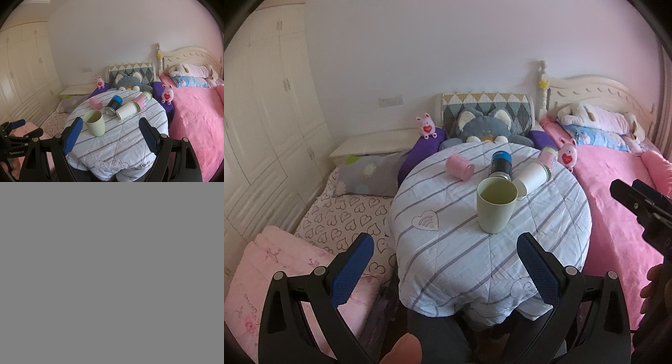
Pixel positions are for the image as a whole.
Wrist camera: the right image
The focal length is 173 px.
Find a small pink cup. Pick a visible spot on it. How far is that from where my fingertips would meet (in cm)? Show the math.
Where the fingertips would meet: at (444, 229), depth ≈ 13.1 cm
Small pink cup: at (459, 166), depth ≈ 48.0 cm
Forward = object depth − fingertip depth = 48.0 − 13.1 = 34.9 cm
Right of the fingertips ≈ 4.1 cm
Down from the fingertips ≈ -8.3 cm
Total distance = √(forward² + right² + down²) = √(34.9² + 4.1² + (-8.3)²) = 36.1 cm
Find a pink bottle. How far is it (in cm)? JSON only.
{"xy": [547, 156], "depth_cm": 45.0}
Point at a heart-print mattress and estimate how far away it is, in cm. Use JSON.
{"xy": [344, 212], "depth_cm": 106.0}
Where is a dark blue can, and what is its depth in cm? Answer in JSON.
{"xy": [501, 165], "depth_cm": 44.7}
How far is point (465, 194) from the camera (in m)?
0.456
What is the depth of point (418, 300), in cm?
34.4
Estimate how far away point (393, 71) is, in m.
1.232
